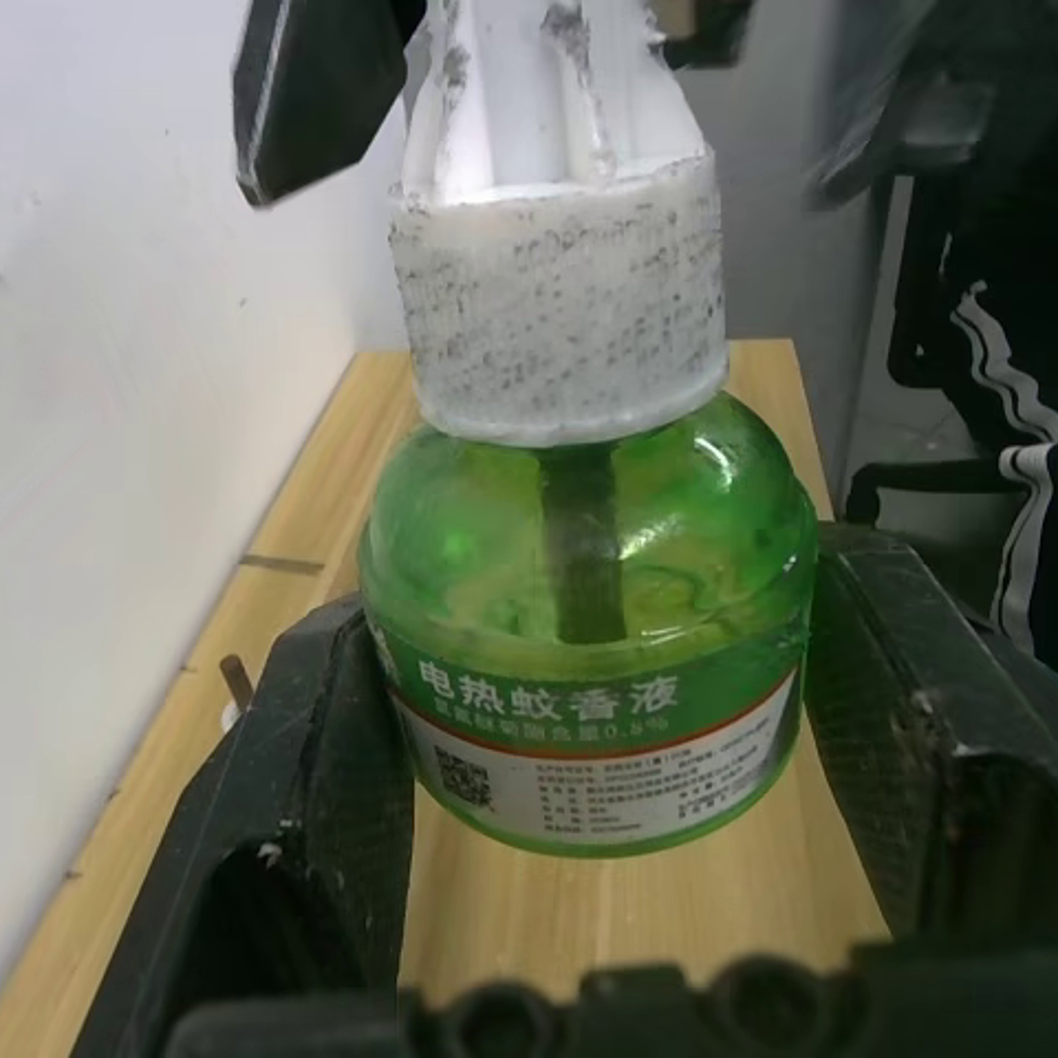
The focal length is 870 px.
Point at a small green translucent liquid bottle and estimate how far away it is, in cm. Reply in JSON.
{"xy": [613, 693], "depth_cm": 6.8}
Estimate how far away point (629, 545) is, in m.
0.07
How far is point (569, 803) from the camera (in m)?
0.07
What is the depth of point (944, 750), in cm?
6.0
